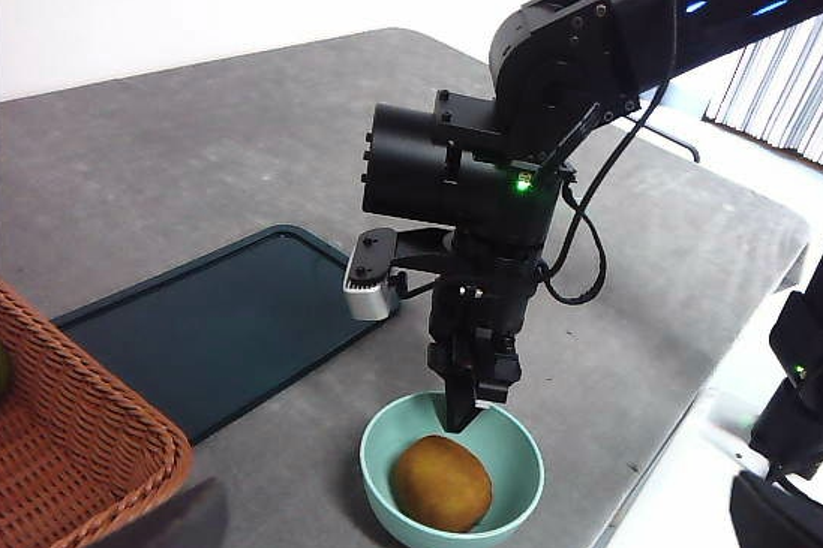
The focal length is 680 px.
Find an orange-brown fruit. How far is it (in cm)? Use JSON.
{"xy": [439, 482], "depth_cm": 43.6}
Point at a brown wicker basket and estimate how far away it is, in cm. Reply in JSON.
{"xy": [65, 449], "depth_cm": 42.9}
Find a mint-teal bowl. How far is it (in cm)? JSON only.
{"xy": [372, 485], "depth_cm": 41.7}
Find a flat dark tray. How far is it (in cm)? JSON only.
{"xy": [218, 331], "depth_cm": 55.3}
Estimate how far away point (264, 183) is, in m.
0.740
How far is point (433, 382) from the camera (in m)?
0.564
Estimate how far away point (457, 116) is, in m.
0.372
